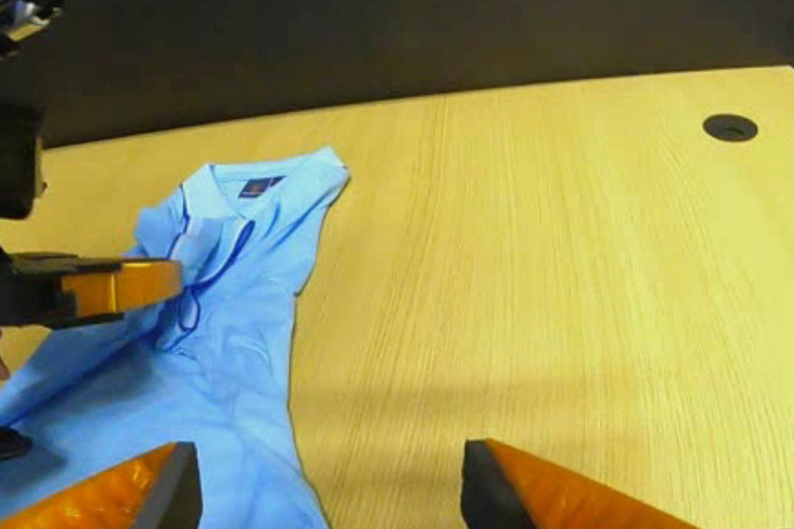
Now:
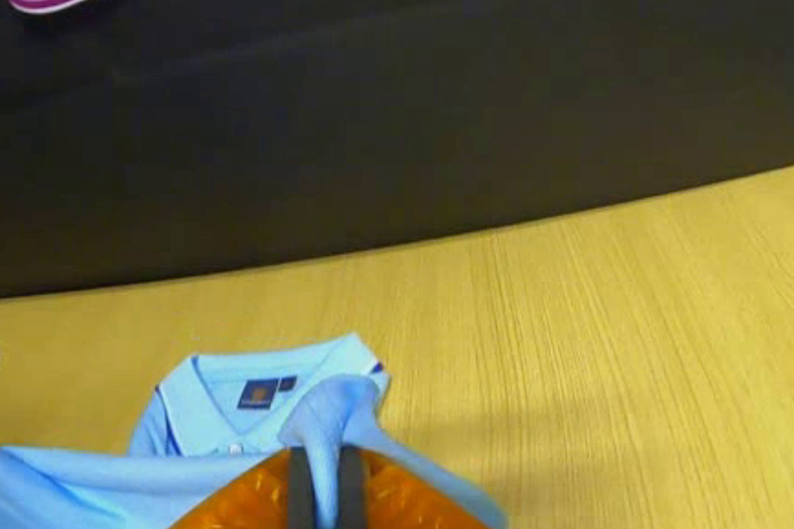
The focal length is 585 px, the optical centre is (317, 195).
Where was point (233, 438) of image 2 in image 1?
[227, 214]
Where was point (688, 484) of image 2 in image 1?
[537, 250]
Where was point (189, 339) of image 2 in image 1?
[204, 160]
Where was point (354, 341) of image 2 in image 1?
[328, 152]
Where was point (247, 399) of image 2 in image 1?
[242, 194]
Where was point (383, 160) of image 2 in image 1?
[358, 29]
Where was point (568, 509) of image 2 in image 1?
[446, 255]
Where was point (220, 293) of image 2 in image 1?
[232, 132]
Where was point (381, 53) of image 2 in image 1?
out of view
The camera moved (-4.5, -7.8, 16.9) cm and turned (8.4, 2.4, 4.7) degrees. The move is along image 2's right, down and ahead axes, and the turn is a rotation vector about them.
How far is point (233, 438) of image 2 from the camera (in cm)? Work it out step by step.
Same point in image 1: (227, 214)
Lens distortion: too large to triangulate
Depth by eye ≈ 36.2 cm
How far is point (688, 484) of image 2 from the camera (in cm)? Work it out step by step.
Same point in image 1: (537, 250)
Lens distortion: too large to triangulate
Depth by eye ≈ 22.3 cm
